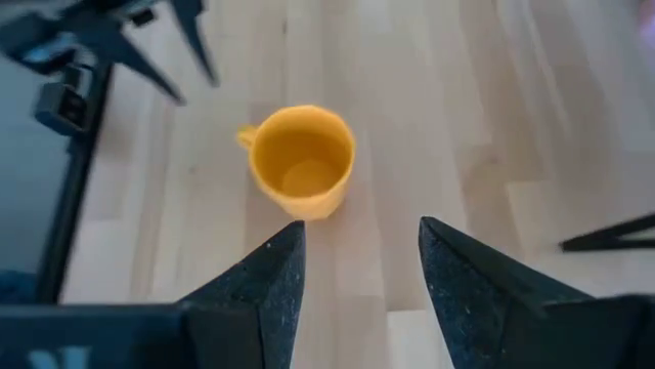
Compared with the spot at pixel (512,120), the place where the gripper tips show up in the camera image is lower.
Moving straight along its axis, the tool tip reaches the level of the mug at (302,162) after 26.4 cm.
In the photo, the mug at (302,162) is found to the left of the gripper.
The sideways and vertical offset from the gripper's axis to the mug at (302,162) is 3.8 cm to the left and 5.3 cm down.
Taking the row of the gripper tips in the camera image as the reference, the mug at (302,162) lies above it.
